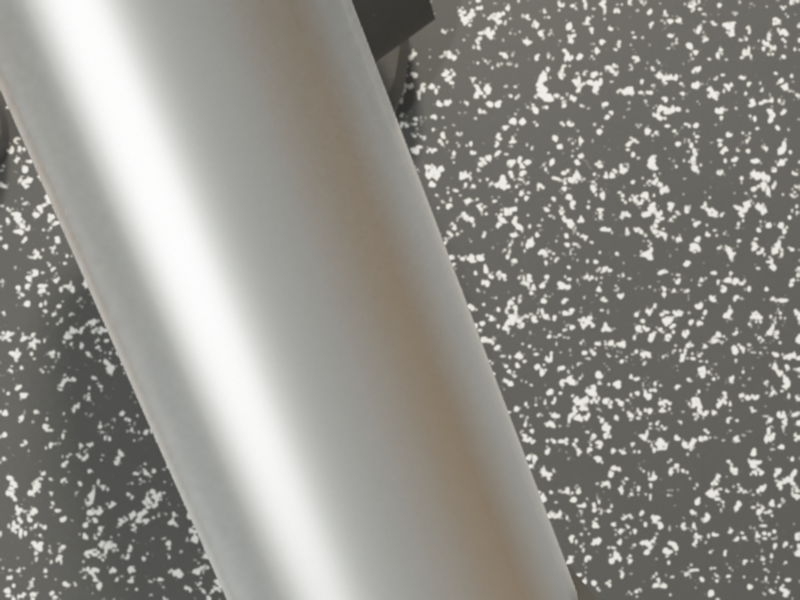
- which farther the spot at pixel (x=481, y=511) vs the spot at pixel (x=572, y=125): the spot at pixel (x=572, y=125)
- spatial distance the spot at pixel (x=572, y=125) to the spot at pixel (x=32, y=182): 23.3 cm
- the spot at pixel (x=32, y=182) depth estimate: 89.8 cm
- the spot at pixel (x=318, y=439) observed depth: 48.6 cm
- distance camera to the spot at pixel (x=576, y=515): 89.3 cm
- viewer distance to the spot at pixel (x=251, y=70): 46.1 cm
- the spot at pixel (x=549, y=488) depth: 89.4 cm
